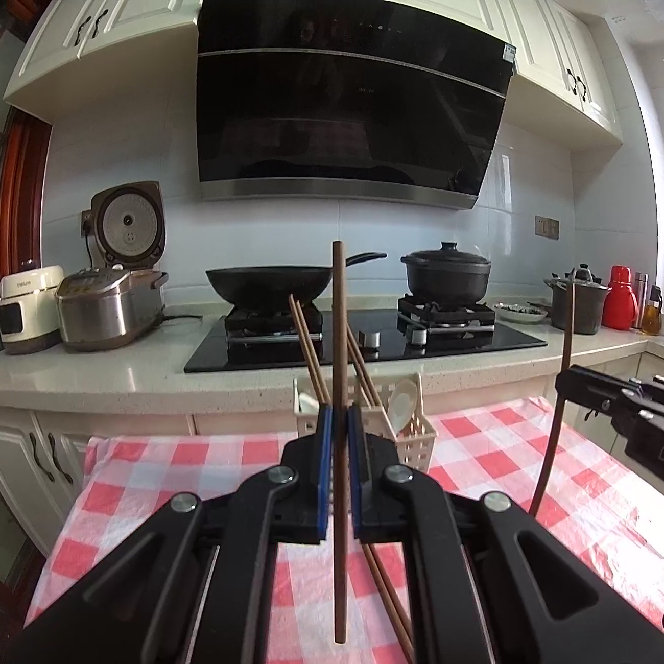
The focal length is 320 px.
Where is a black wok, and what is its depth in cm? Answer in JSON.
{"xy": [255, 289], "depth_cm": 63.1}
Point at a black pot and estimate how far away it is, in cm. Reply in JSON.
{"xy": [445, 275], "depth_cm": 72.4}
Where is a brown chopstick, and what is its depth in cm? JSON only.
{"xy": [388, 591], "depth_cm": 22.2}
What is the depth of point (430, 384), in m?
0.515
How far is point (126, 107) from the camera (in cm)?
70.2
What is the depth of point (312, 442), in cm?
9.9
